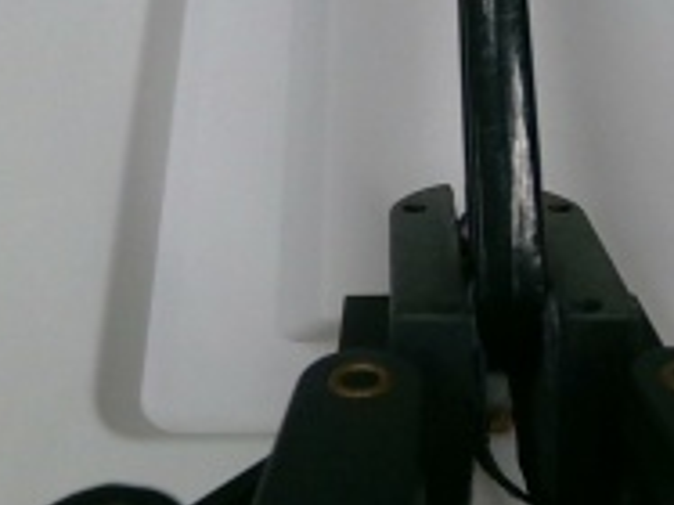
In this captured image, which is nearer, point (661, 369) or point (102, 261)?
point (661, 369)

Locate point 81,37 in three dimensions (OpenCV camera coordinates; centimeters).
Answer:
(-6.6, -5.6, 20.6)

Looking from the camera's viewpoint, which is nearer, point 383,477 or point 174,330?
point 383,477

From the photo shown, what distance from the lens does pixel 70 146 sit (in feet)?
0.642

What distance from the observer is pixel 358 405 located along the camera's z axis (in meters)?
0.068

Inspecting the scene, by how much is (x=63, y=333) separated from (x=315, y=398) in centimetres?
12.4

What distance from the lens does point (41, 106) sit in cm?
20.1

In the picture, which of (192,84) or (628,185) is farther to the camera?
(192,84)

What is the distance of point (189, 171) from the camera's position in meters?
0.197

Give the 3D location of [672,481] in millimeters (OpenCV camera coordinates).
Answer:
(27, 18, 61)

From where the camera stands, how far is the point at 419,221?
10.0 centimetres

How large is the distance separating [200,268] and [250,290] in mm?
14

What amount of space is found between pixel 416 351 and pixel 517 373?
1.5 centimetres

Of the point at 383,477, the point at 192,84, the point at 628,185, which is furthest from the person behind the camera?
the point at 192,84

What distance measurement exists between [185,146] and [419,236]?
11.8 cm

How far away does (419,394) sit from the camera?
2.72 inches

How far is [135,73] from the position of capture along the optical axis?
0.200 m

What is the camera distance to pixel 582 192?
17.1cm

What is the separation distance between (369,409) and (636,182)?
124 millimetres

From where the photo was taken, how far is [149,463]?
0.166 meters

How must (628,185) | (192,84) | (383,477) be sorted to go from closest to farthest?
1. (383,477)
2. (628,185)
3. (192,84)

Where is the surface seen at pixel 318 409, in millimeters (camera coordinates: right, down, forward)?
(-1, 13, 69)

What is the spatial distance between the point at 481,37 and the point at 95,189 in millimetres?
127
